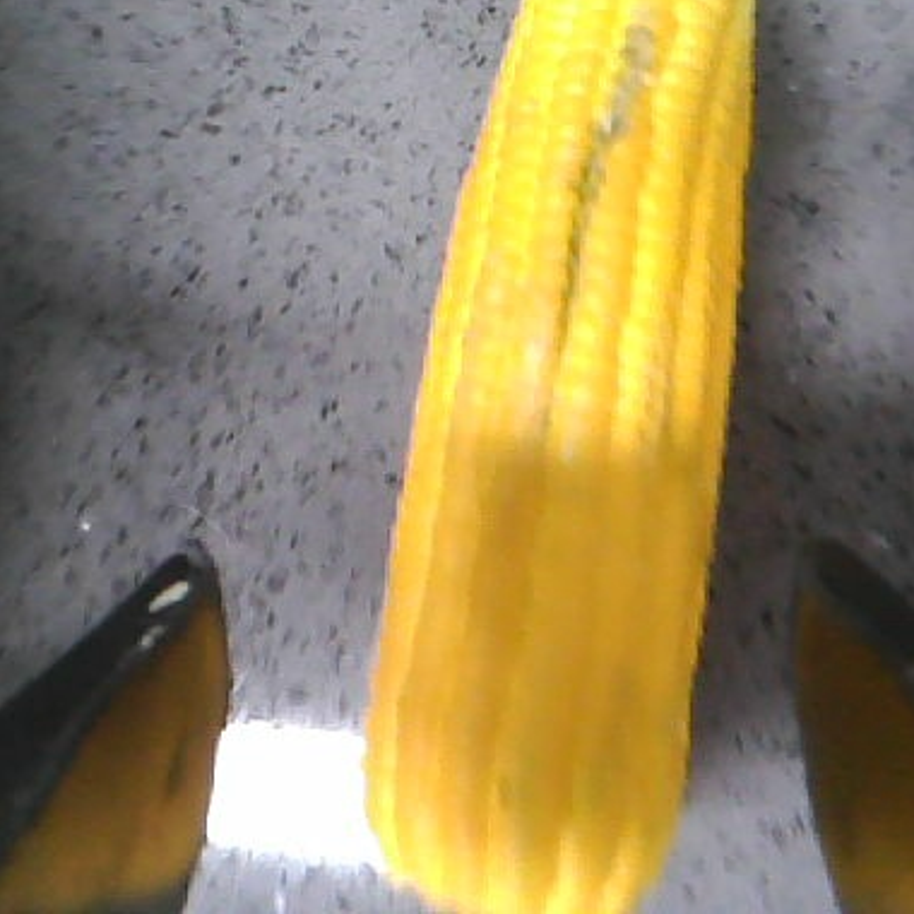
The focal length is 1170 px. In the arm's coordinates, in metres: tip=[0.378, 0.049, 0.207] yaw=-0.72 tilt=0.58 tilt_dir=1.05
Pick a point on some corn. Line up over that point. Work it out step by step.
Corn: at (568, 438)
Going straight down, the gripper lands at: (552, 610)
Offset right in the image ≈ 0.002 m
Offset up in the image ≈ 0.023 m
Image right, in the arm's axes = (cos(yaw), sin(yaw)) = (cos(-0.72), sin(-0.72)) = (0.752, -0.659)
Image up, in the arm's axes = (-sin(yaw), cos(yaw)) = (0.659, 0.752)
Move = offset right * image right + offset up * image up = 0.002 * (0.752, -0.659) + 0.023 * (0.659, 0.752) = (0.017, 0.016) m
New position = tip + move = (0.378, 0.049) + (0.017, 0.016) = (0.395, 0.065) m
Distance to move = sqrt(0.017^2 + 0.016^2) = 0.023 m
Lined up already (within 0.02 m)? 0.023 >= 0.02, so no
